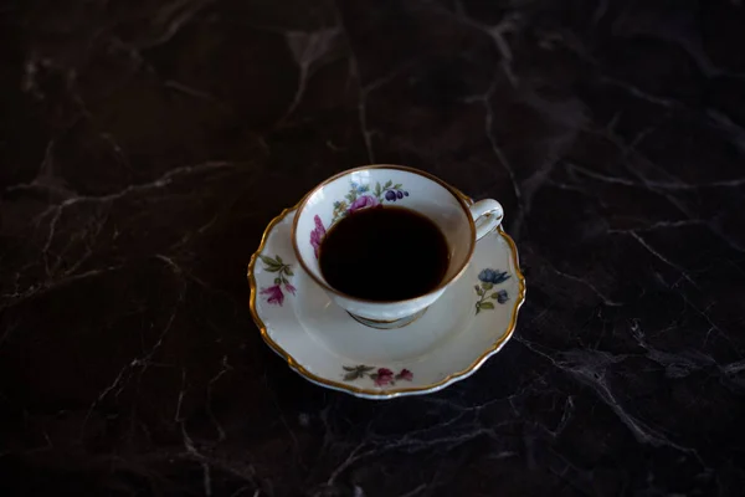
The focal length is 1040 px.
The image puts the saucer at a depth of 53 cm.
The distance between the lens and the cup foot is 53 cm.
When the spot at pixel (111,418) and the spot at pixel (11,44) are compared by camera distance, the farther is the spot at pixel (11,44).
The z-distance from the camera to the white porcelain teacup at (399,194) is 55 cm.
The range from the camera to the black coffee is 54 cm.
